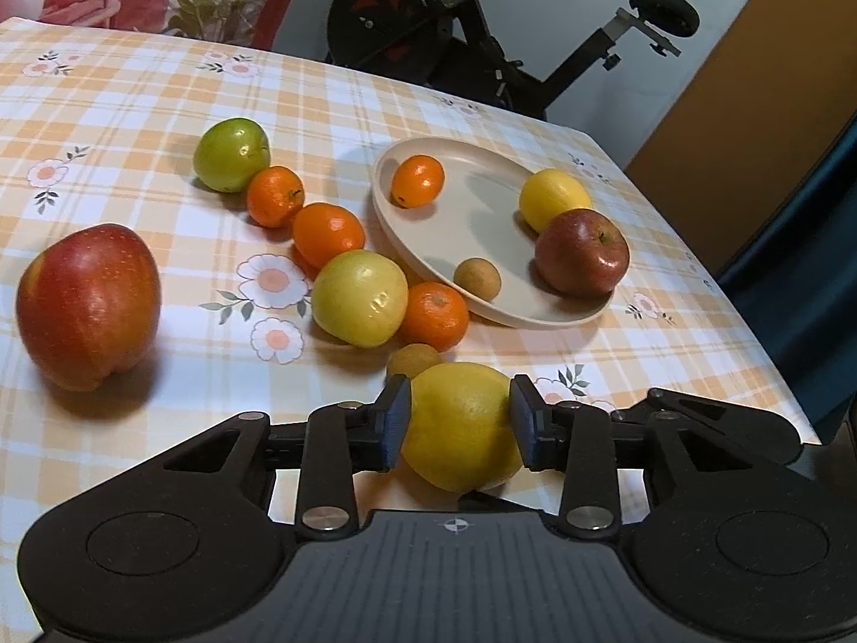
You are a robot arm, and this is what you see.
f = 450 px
If the red apple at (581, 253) is tapped gently on its right side as the camera sees it, so it shifts a bit, are the green fruit at (231, 153) and the red apple further apart or closer together afterwards?
A: closer together B: further apart
A
The red apple would vanish from the frame earliest under a pan in which direction, right or left?
A: left B: right
A
Splitting the image with a vertical line between the lemon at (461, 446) and the green fruit at (231, 153), is the green fruit at (231, 153) in the left or right part?
A: left B: right
A
With fake shallow focus locked on the nearest part of the scene, which of the green fruit at (231, 153) or the lemon would look softer?
A: the green fruit B: the lemon
A
If this photo were turned upside down, which would then appear higher in it: the green fruit at (231, 153) or the orange at (438, 316)?
A: the green fruit B: the orange
B
